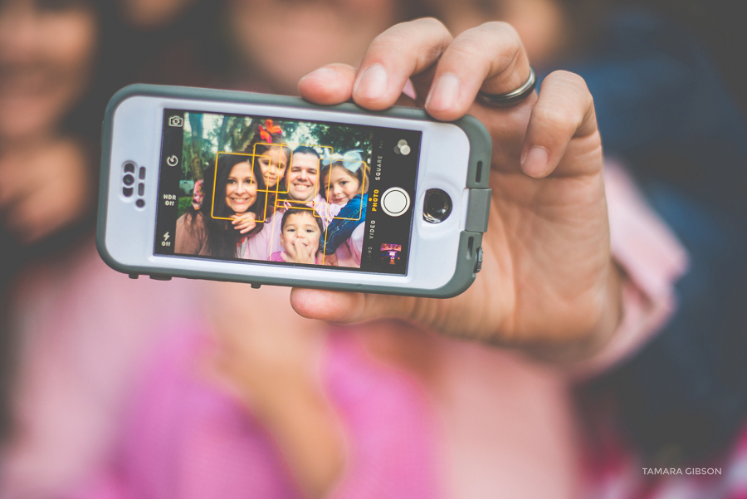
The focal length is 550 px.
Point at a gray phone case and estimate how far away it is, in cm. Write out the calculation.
Position in the image: (202, 94)
Opposite edges: (103, 163), (488, 213)
Size in the image = √((488 - 103)² + (213 - 163)²) = 388 px
Actual size ≈ 13.2 cm
Depth = focal length × actual size / size in the image = 550 × 13.2 / 388 = 18.7 cm
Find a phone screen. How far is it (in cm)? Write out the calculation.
Position in the image: (285, 191)
Opposite edges: (158, 181), (412, 201)
Size in the image = √((412 - 158)² + (201 - 181)²) = 255 px
Actual size ≈ 8.8 cm
Depth = focal length × actual size / size in the image = 550 × 8.8 / 255 = 19.0 cm
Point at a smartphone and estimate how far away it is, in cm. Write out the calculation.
Position in the image: (292, 191)
Opposite edges: (103, 174), (488, 211)
Size in the image = √((488 - 103)² + (211 - 174)²) = 387 px
Actual size ≈ 13.3 cm
Depth = focal length × actual size / size in the image = 550 × 13.3 / 387 = 18.9 cm
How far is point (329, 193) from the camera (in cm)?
19.2
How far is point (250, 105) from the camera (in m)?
0.19
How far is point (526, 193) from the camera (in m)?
0.20
